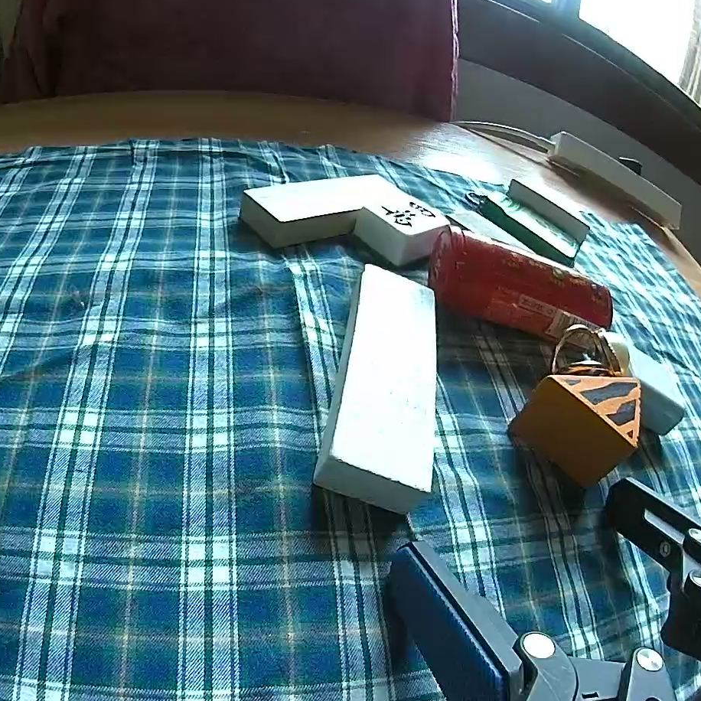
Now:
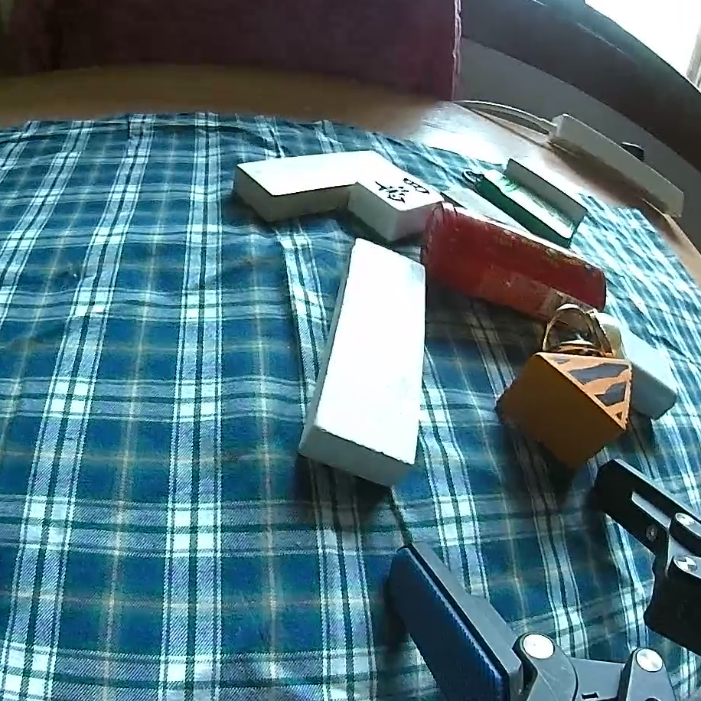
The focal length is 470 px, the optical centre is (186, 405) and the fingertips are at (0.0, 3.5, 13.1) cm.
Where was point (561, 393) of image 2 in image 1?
[572, 414]
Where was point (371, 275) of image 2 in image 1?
[381, 300]
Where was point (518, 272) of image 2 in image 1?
[526, 294]
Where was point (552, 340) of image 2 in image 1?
[561, 362]
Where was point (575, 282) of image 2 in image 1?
[582, 301]
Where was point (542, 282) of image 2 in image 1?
[549, 303]
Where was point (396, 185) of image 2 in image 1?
[402, 209]
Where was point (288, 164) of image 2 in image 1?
[294, 189]
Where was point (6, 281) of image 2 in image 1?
[11, 308]
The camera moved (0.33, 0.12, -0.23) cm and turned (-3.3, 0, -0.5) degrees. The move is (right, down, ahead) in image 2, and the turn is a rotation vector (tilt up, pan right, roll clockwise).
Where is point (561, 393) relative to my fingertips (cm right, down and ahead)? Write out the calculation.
In image 1: (572, 414)
Lens distortion: too large to triangulate
Estimated depth: about 11.2 cm
Right of the camera: about 11.7 cm
Down from the camera: about -0.4 cm
Offset = (right, down, depth) - fingertips = (11.7, -0.4, 11.2) - (0.0, 3.5, 13.1) = (11.7, -3.9, -1.9) cm
Would closing now pinch that exact spot? no
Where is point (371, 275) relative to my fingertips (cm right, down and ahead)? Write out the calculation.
In image 1: (381, 300)
Lens distortion: noticeable, but triangulation still works here
With the camera's turn undone = (381, 300) rotated by (3.3, 0, 0.5) degrees = (385, 273)
Parallax in x = 385 - 371 = 14 px
Pixels from centre = 385 - 186 = 199 px
Depth = (focal length * move right - pixels from centre * move ahead) / parallax = (470 * 0.33 - 199 * (-0.23)) / 14 = (155.1 - (-45.77)) / 14 = 200.87 / 14 = 14.3 cm
Right of the camera: about 6.2 cm
Down from the camera: about -4.4 cm
Offset = (right, down, depth) - fingertips = (6.2, -4.4, 14.3) - (0.0, 3.5, 13.1) = (6.2, -7.9, 1.2) cm
Would closing now pinch that exact spot? no
